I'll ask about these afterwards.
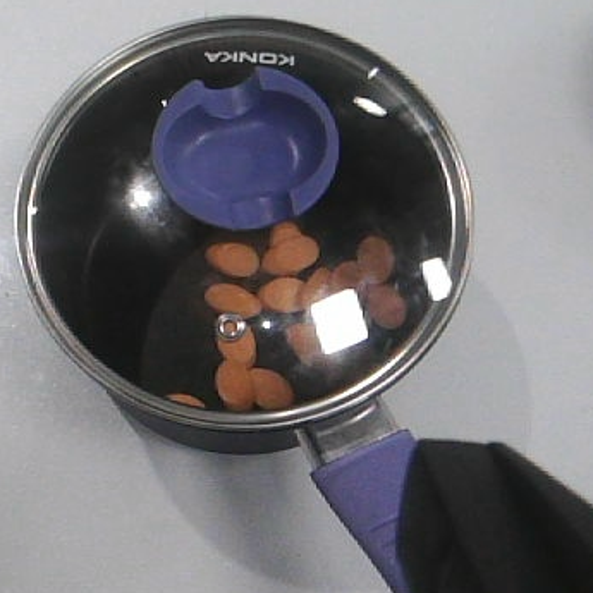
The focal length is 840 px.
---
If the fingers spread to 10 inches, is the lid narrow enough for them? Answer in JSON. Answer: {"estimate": true}
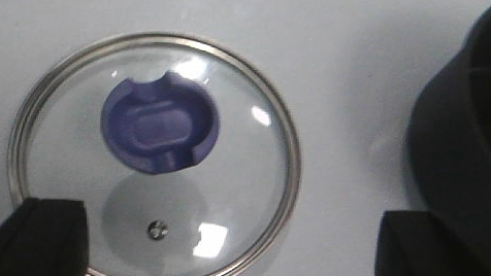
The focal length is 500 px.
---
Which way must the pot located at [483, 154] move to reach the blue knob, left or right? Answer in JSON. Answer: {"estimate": "left"}
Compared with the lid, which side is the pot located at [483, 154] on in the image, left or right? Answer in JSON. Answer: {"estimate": "right"}
